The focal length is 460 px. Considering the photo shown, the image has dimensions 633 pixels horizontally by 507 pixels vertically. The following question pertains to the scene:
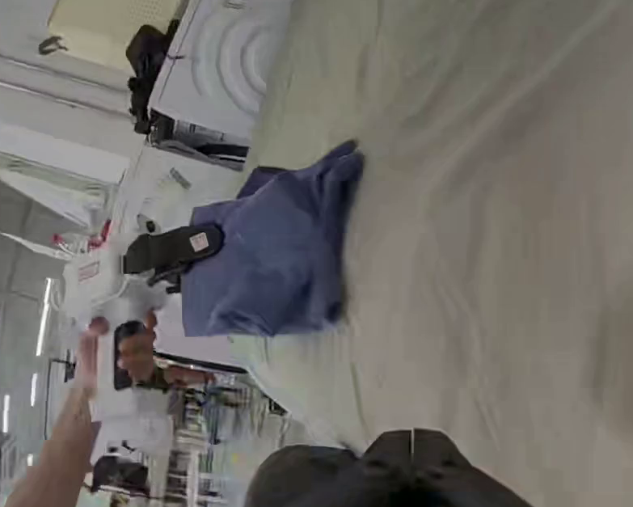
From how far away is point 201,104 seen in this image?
131.0cm

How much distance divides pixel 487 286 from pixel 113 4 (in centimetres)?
166.3

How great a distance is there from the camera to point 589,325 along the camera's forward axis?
134 millimetres

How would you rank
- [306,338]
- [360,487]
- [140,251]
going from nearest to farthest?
[360,487] → [306,338] → [140,251]

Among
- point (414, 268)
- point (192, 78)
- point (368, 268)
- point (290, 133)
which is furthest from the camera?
point (192, 78)

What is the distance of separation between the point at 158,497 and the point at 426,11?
5037 millimetres

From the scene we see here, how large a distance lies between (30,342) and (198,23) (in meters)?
5.74

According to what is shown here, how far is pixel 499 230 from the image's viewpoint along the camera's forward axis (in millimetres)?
191

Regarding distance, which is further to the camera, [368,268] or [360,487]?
[368,268]

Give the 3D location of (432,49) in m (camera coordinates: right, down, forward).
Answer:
(0.076, -0.142, 0.292)

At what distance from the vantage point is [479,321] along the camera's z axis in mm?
193

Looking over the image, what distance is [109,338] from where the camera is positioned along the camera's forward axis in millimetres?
572

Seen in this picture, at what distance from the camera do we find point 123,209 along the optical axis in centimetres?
123.2

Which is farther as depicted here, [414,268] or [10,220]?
[10,220]

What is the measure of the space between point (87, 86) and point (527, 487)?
7.783 feet

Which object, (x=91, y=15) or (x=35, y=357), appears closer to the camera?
(x=91, y=15)

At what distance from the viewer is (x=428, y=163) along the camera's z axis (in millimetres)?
263

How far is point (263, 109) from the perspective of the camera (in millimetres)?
1163

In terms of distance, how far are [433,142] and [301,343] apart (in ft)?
0.84

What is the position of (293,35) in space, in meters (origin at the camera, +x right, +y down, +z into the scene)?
(-0.073, -0.534, 1.059)

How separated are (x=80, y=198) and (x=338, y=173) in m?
3.11

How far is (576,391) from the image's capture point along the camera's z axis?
0.13 m

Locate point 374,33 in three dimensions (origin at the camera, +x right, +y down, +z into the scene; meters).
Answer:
(0.052, -0.223, 0.429)
